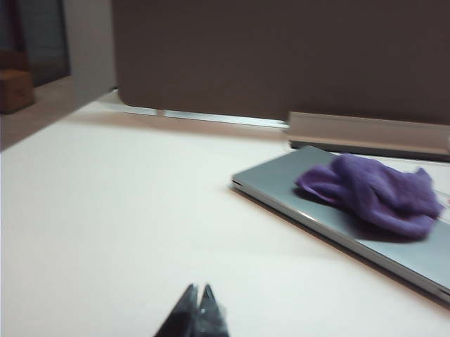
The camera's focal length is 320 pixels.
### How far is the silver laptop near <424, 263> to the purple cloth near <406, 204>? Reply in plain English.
The straight-line distance between the silver laptop near <424, 263> and the purple cloth near <406, 204> is 8 cm.

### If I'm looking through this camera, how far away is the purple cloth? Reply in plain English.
The camera sees the purple cloth at a depth of 40 cm.

